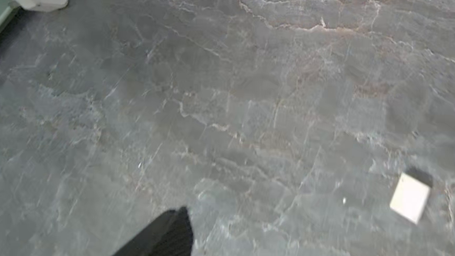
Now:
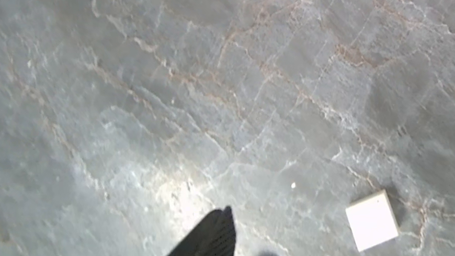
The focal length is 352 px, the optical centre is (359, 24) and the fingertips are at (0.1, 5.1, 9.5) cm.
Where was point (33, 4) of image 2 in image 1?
[139, 121]
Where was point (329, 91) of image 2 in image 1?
[356, 120]
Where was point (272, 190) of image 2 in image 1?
[329, 209]
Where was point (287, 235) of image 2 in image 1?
[347, 242]
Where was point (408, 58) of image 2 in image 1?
[408, 80]
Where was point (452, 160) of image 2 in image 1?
out of view
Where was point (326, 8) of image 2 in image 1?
[343, 63]
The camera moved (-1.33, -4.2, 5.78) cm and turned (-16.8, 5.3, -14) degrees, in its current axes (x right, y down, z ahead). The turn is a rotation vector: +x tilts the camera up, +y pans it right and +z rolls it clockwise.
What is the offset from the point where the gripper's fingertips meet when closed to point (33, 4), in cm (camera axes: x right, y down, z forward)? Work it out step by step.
Match in image 1: (139, 121)
Lens distortion: small
With the camera's turn undone = (139, 121) rotated by (16.8, -5.3, 14) degrees = (89, -43)
Parallax in x = 89 - 33 = 56 px
Pixels from centre = 89 - 359 = -270 px
Depth = (focal length * move right - pixels from centre * move ahead) / parallax = (352 * (-1.33) - (-270) * 5.78) / 56 = (-468.16 - (-1560.6)) / 56 = 1092.44 / 56 = 19.5 cm
Right of the camera = (x - centre x) * depth / focal length = (33 - 359) * 19.5 / 352 = -18.1 cm
Down from the camera = (y - centre y) * depth / focal length = (4 - 24) * 19.5 / 352 = -1.1 cm
From the fingertips = (right, down, depth) - fingertips = (-18.1, -1.1, 19.5) - (0.1, 5.1, 9.5) = (-18.2, -6.2, 10.0) cm
Between the fingers? no
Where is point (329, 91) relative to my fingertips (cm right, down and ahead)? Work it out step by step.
Match in image 1: (356, 120)
Lens distortion: small
With the camera's turn undone = (356, 120) rotated by (16.8, -5.3, 14) degrees = (314, 8)
Parallax in y = 8 - 91 = -83 px
Pixels from centre = 8 - 24 = -16 px
Depth = (focal length * move down - pixels from centre * move ahead) / parallax = (352 * (-4.2) - (-16) * 5.78) / (-83) = (-1478.4 - (-92.48)) / (-83) = -1385.92 / (-83) = 16.7 cm
Right of the camera: about -1.4 cm
Down from the camera: about 2.9 cm
From the fingertips = (right, down, depth) - fingertips = (-1.4, 2.9, 16.7) - (0.1, 5.1, 9.5) = (-1.5, -2.2, 7.2) cm
Between the fingers? no
